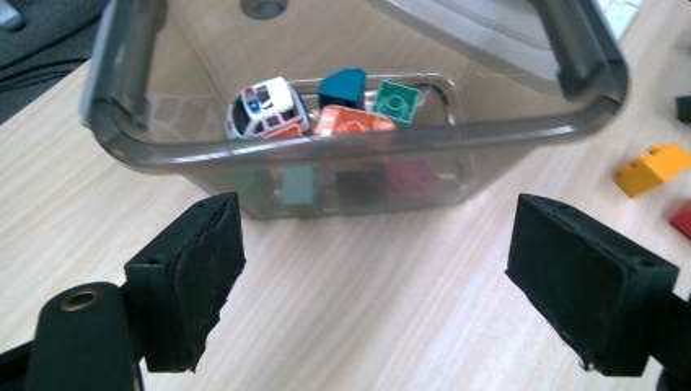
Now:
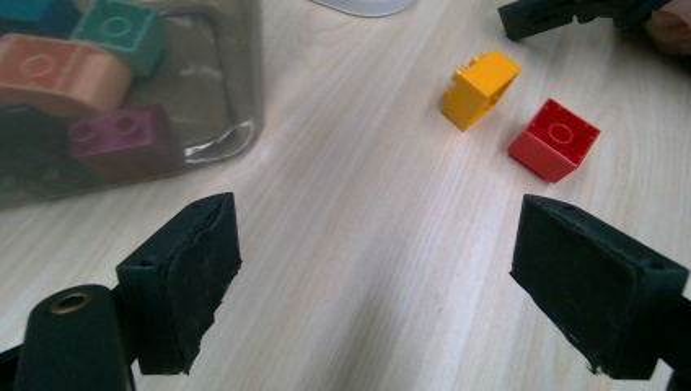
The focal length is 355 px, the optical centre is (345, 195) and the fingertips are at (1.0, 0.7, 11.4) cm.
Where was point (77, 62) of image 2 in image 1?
[375, 128]
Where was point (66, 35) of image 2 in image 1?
[362, 107]
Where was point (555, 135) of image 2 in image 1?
out of view
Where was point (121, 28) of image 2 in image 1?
[398, 104]
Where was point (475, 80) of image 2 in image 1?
[656, 168]
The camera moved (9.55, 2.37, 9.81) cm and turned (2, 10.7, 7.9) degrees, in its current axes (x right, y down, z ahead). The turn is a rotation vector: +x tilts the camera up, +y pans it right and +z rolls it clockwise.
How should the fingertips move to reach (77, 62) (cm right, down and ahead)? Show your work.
In image 1: (375, 128)
Lens distortion: small
Corrected for the turn = (375, 128) rotated by (-2, -10.7, -7.9) degrees = (300, 142)
Shift in x = 300 − 77 = 223 px
Pixels from centre = 300 − 345 = -45 px
Depth = (focal length × move right − pixels from centre × move ahead) / shift = (355 × 9.55 − (-45) × 9.81) / 223 = (3390.25 − (-441.45)) / 223 = 3831.7 / 223 = 17.2 cm
Right of the camera = (x − centre x) × depth / focal length = (77 − 345) × 17.2 / 355 = -13.0 cm
Down from the camera = (y − centre y) × depth / focal length = (62 − 195) × 17.2 / 355 = -6.4 cm
Offset = (right, down, depth) − fingertips = (-13.0, -6.4, 17.2) − (1.0, 0.7, 11.4) = (-14.0, -7.1, 5.8) cm
Would closing now pinch that exact spot? no
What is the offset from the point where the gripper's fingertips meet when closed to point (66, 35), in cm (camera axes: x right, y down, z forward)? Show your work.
In image 1: (362, 107)
Lens distortion: small
Corrected for the turn = (362, 107) rotated by (-2, -10.7, -7.9) degrees = (284, 122)
Shift in x = 284 − 66 = 218 px
Pixels from centre = 284 − 345 = -61 px
Depth = (focal length × move right − pixels from centre × move ahead) / shift = (355 × 9.55 − (-61) × 9.81) / 218 = (3390.25 − (-598.41)) / 218 = 3988.66 / 218 = 18.3 cm
Right of the camera ≈ -14.6 cm
Down from the camera ≈ -8.4 cm
Offset = (right, down, depth) − fingertips = (-14.6, -8.4, 18.3) − (1.0, 0.7, 11.4) = (-15.6, -9.1, 6.9) cm
Would closing now pinch that exact spot? no
